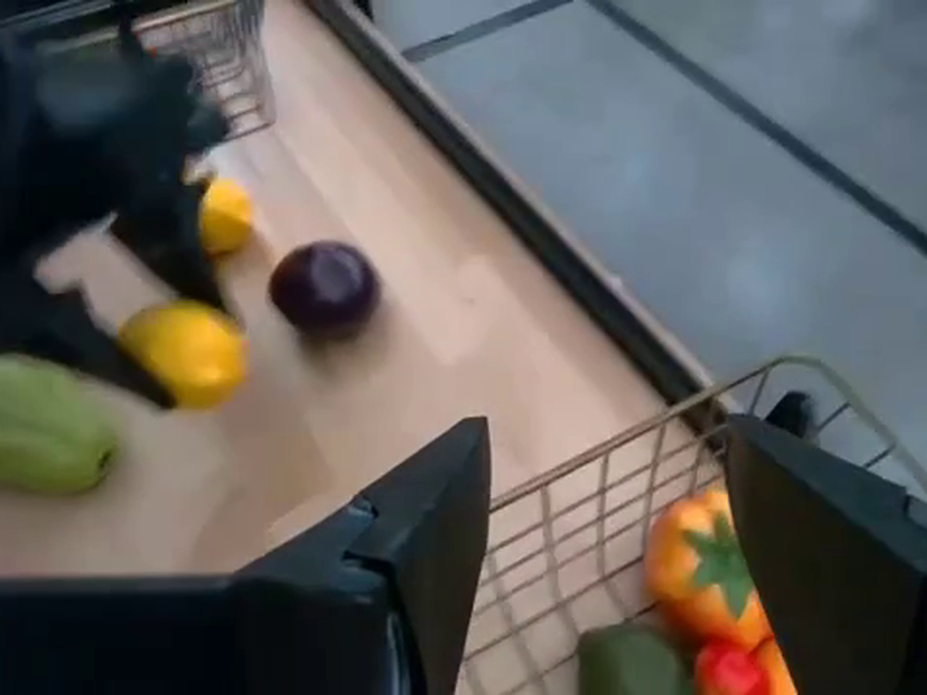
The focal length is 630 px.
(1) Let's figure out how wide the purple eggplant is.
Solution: Best guess: 65 millimetres.
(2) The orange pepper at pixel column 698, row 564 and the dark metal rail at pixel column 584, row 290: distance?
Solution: I get 203 millimetres.
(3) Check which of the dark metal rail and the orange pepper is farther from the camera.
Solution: I'd go with the dark metal rail.
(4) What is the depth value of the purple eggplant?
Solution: Roughly 390 millimetres from the viewpoint.
